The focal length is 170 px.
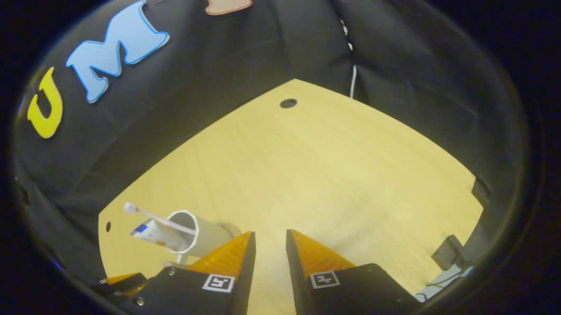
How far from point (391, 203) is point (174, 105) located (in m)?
0.633

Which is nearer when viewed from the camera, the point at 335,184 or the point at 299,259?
the point at 299,259

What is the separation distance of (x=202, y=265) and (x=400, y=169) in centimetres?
36.0

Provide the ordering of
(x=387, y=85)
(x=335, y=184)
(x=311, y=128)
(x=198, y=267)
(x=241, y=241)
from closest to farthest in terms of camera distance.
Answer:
(x=198, y=267) < (x=241, y=241) < (x=335, y=184) < (x=311, y=128) < (x=387, y=85)

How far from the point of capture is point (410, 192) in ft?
0.817

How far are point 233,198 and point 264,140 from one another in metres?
0.193

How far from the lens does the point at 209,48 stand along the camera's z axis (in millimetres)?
397

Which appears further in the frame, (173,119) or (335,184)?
(173,119)

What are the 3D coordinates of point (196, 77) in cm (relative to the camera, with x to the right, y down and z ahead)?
(-24.7, -28.9, 44.4)

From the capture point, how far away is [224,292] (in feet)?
0.172

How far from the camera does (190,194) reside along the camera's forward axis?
40.0 cm

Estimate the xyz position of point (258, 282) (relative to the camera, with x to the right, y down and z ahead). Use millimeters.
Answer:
(-30, 229, 211)

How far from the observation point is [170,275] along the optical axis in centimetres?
5.5

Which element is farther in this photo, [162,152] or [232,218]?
[162,152]

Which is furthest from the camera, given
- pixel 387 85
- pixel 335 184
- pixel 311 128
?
pixel 387 85

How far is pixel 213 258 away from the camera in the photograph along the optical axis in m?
0.088

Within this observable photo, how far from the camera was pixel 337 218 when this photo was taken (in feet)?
0.868

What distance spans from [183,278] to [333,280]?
77mm

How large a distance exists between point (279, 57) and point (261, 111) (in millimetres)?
260

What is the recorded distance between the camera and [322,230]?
0.841ft

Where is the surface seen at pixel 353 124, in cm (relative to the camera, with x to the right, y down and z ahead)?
(18.4, -9.6, 40.9)

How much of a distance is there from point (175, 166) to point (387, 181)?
59.5 cm

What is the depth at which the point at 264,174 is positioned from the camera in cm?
37.8
